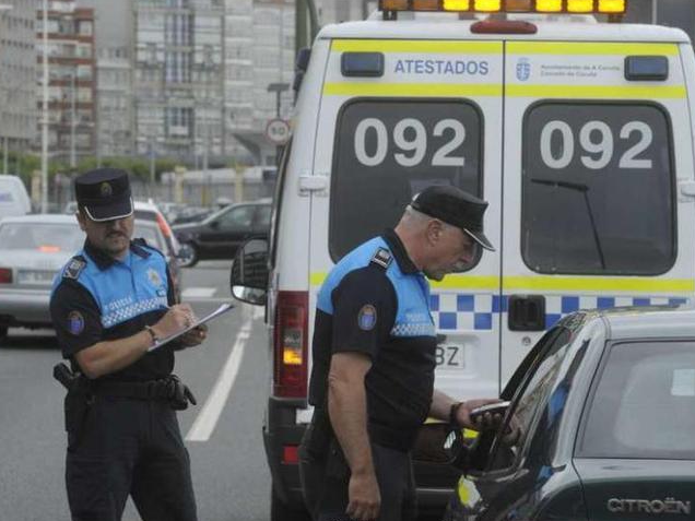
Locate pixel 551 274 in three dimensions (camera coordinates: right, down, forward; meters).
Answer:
(0.80, 0.06, 16.85)

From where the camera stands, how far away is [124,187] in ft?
42.8

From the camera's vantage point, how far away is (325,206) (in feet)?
54.5

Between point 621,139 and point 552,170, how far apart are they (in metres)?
0.33

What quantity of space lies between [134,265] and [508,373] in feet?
13.0

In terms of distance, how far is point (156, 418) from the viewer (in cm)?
1319

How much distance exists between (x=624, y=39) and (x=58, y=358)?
2614 centimetres

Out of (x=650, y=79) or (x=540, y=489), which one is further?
(x=650, y=79)

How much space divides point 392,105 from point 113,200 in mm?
4082

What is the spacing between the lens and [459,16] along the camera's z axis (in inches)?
698

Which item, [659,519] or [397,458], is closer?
[659,519]

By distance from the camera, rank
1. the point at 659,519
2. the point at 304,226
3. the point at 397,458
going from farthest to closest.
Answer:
the point at 304,226 → the point at 397,458 → the point at 659,519

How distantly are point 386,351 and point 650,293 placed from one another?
4676 mm

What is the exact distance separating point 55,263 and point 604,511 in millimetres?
35943

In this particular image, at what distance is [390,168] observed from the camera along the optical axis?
16.8 metres

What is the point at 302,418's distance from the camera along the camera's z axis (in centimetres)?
1683

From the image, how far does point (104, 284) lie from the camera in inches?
516

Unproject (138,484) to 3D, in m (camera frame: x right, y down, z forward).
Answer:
(-0.65, 0.70, 13.37)

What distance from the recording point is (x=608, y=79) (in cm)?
1699

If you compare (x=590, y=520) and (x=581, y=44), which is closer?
(x=590, y=520)

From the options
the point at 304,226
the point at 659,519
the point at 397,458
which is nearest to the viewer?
the point at 659,519

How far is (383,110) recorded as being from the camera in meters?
16.9

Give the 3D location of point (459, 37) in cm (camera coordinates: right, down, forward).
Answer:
(44, -88, 1697)
